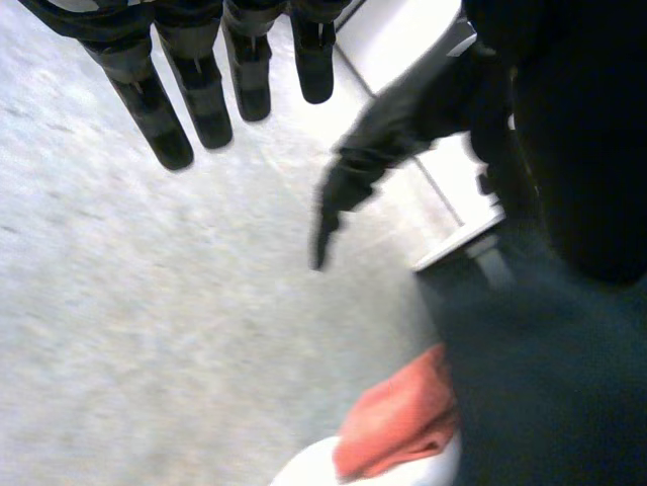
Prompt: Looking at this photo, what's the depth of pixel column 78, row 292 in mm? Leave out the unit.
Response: 652

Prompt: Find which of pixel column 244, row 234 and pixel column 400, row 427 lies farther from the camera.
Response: pixel column 244, row 234

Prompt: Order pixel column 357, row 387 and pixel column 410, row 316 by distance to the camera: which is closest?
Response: pixel column 357, row 387

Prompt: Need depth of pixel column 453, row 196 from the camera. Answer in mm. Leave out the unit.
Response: 2532

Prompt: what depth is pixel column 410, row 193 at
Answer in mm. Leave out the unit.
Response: 2173

